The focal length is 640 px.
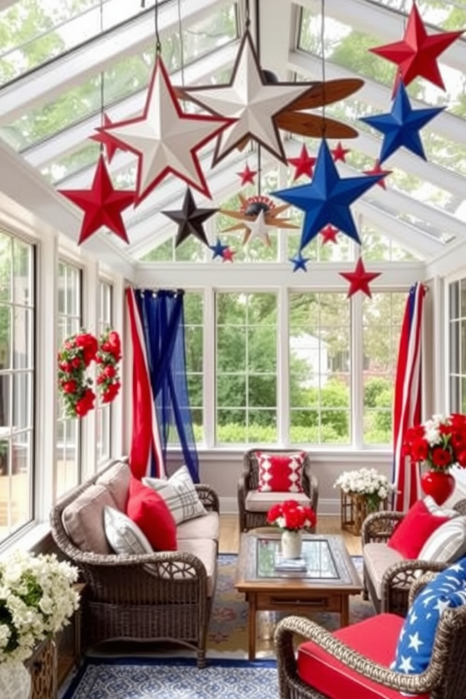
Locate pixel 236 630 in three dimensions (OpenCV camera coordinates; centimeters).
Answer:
(2, 166, 377)

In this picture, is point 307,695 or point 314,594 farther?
point 314,594

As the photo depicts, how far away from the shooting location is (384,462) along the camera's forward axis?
654 cm

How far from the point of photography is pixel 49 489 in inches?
150

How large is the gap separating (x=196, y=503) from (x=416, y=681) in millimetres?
2783

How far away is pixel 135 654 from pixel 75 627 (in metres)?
0.36

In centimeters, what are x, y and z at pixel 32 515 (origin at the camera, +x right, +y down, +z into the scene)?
(-119, 99, 381)

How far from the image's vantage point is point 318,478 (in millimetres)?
6566

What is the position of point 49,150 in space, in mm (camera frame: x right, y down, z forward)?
(-1086, -1178, 3773)

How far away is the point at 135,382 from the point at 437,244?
3.16m

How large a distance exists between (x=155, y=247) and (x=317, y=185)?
15.4ft

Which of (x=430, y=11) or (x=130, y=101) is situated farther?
(x=130, y=101)

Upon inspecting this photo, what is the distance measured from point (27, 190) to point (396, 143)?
2.02 meters

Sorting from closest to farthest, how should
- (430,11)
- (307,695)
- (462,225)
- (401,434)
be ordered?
(307,695), (430,11), (462,225), (401,434)

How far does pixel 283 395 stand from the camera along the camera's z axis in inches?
263

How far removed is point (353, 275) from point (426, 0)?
179cm

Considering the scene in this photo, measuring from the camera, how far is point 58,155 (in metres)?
3.78

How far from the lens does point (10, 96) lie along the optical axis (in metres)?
3.11

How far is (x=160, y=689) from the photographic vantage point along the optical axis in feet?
10.1

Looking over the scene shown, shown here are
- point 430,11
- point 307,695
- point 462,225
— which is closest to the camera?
point 307,695

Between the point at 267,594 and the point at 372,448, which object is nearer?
the point at 267,594

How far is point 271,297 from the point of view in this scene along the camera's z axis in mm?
6793

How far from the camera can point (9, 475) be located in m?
3.51
